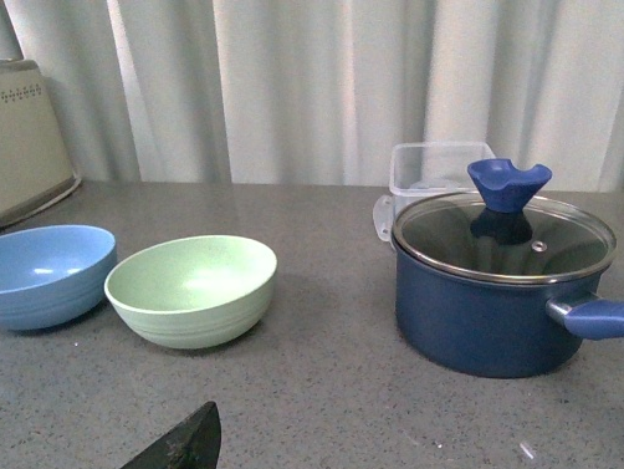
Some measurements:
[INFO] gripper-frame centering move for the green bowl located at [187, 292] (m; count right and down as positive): [-0.180, 0.148]
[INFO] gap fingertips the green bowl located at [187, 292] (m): 0.397
